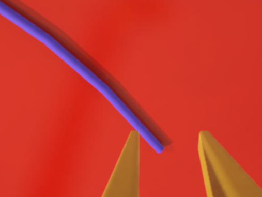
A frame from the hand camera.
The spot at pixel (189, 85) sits 208 mm from the camera.
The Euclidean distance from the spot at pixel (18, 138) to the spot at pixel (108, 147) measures 61 mm.
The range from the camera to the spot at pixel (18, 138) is 224 mm.
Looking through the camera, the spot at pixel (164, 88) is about 209 mm away.
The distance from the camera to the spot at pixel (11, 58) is 199 mm.
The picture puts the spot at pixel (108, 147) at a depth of 228 mm.
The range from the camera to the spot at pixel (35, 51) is 197 mm.
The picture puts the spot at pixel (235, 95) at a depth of 211 mm.
